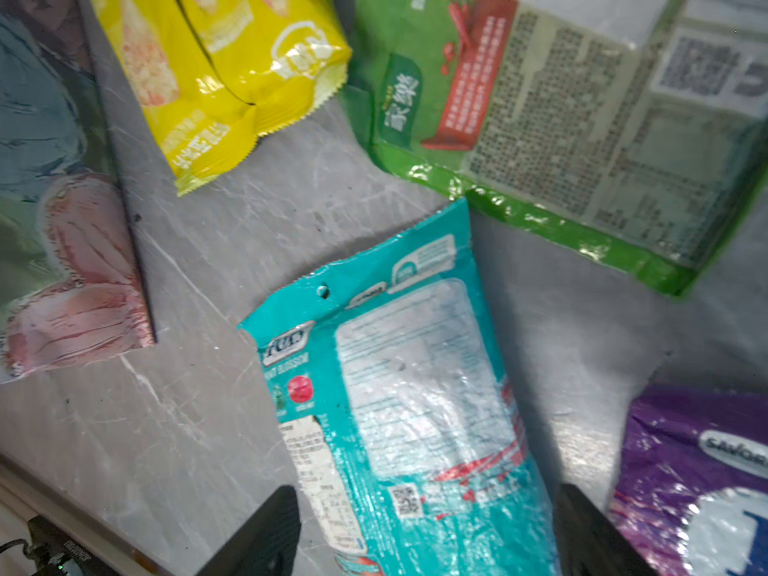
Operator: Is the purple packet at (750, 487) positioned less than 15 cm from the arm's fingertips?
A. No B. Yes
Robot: B. Yes
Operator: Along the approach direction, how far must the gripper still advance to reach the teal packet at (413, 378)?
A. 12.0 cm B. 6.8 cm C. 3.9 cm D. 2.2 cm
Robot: C. 3.9 cm
